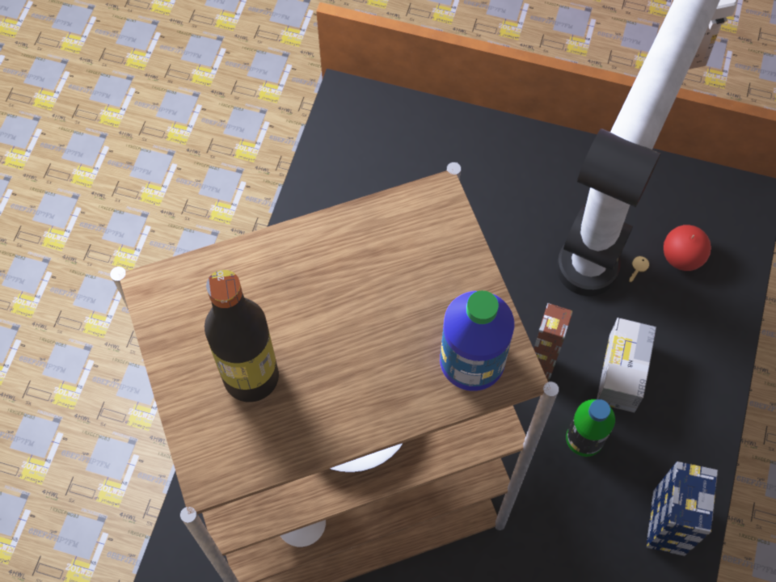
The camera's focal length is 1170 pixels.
Can you tell me which is farther away, the bottle at (476, 339) or the box at (682, 508)?
A: the bottle
B: the box
=> B
Can you tell me which is farther away, the spot at (129, 454) or the spot at (709, 254)?
A: the spot at (129, 454)
B: the spot at (709, 254)
=> A
Can you tell me which is farther away, the spot at (323, 559) or the spot at (5, 374)?
A: the spot at (5, 374)
B: the spot at (323, 559)
=> A
How far is the spot at (491, 504) from me, looking through this camera?
A: 0.8m
B: 1.8m
C: 0.4m
D: 0.2m
=> B
Distance from the bottle at (476, 339) to the spot at (491, 504)?
A: 0.4m
B: 0.7m
C: 0.2m
=> B
Estimate the camera's range to the spot at (544, 488).
A: 5.8m
B: 1.8m
C: 1.0m
D: 3.3m
=> B
how far away is the spot at (408, 553) from the camera in this shot
A: 1.8m
B: 0.6m
C: 1.0m
=> A
How much distance lies between the spot at (709, 254) and the spot at (544, 488), point to point?
A: 0.2m
B: 0.1m
C: 0.5m
=> C
